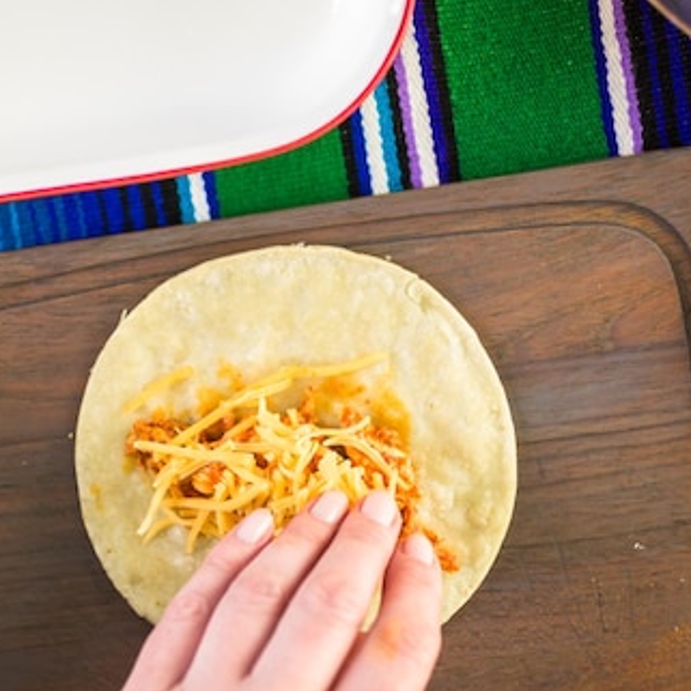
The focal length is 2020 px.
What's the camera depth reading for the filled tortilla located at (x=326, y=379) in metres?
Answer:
About 0.704m.
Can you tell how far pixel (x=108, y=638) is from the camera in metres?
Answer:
About 0.715m.
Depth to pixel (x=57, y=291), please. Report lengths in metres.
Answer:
About 0.716m.
